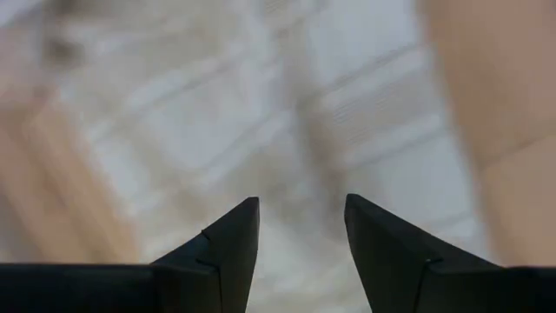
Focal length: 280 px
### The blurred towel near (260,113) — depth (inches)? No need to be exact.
6in

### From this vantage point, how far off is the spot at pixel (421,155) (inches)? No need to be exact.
5in

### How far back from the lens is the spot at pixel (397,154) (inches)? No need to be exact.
6in

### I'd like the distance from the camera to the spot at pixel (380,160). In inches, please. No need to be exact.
6in

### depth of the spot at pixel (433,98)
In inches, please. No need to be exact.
5in

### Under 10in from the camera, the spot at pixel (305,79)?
yes

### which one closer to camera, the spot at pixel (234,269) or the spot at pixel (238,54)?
the spot at pixel (234,269)

